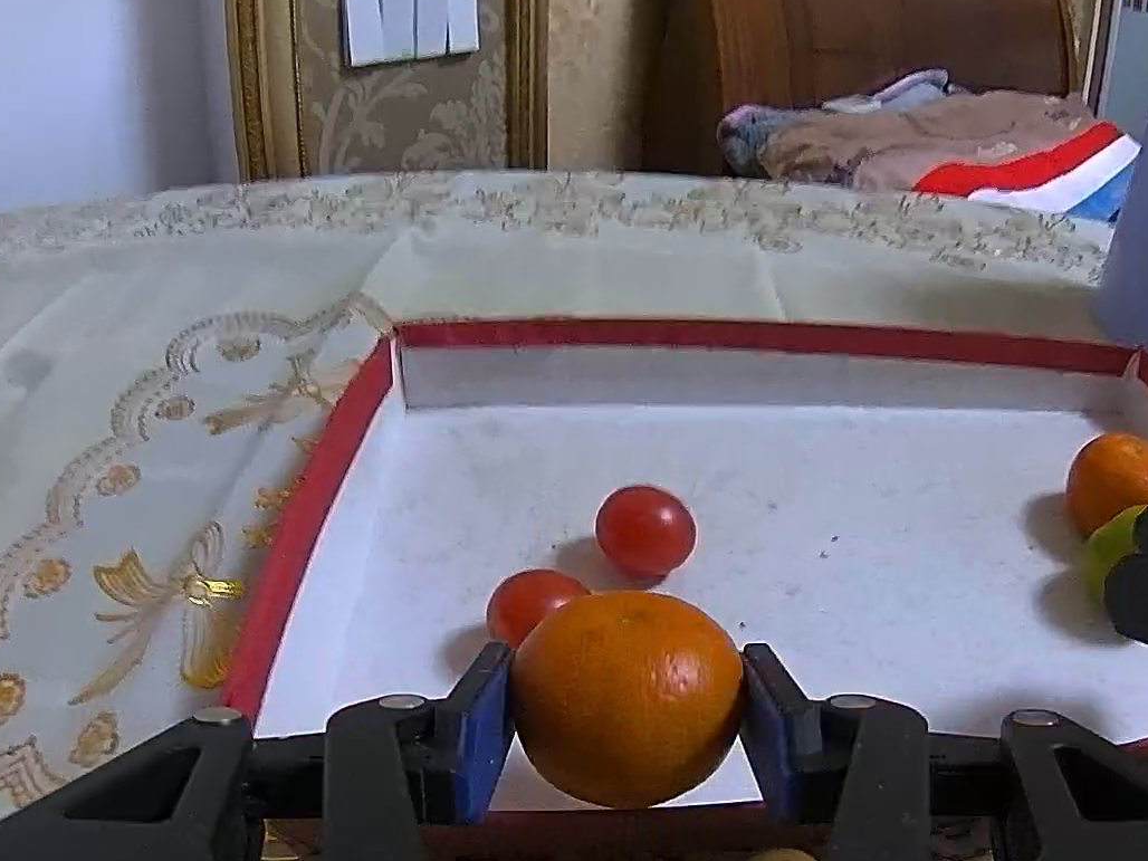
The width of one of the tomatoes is 0.03 metres.
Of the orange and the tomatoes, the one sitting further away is the tomatoes.
